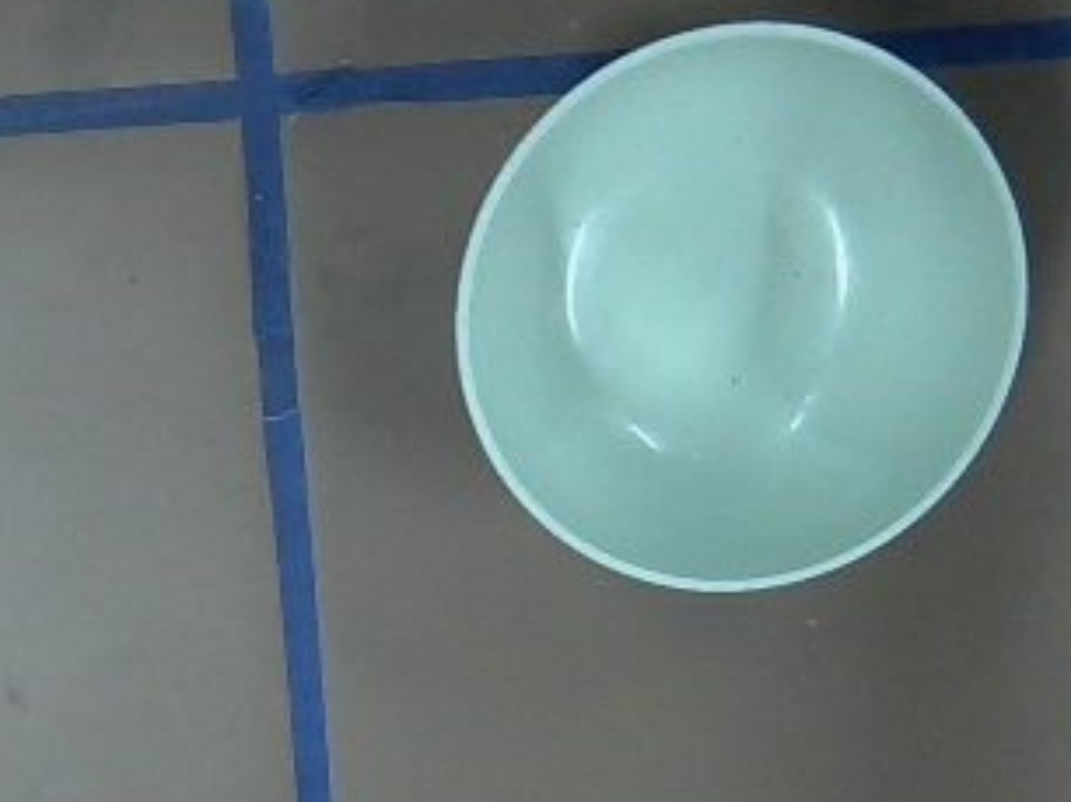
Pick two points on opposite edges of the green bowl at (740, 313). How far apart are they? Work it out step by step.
Real size ≈ 13.5 cm
Opposite edges: (534, 513), (947, 100)
Apparent size = √((947 − 534)² + (513 − 100)²) = 584 px
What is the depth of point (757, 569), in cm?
40.6
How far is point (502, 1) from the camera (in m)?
0.416
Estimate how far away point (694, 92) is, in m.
0.400
